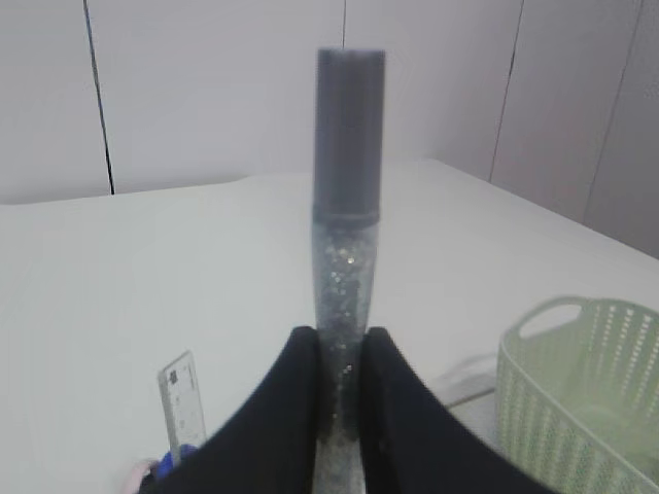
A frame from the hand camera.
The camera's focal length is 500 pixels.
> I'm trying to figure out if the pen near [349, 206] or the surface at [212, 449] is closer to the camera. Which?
The surface at [212, 449], I think.
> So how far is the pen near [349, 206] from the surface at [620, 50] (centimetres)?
Looks like 133.0 cm.
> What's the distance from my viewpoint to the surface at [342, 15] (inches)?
The depth is 33.6 in.
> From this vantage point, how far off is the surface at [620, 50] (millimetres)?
Its depth is about 1177 mm.
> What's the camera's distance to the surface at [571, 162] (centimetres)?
It's about 126.3 cm away.
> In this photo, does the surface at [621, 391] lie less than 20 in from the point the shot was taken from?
Yes.
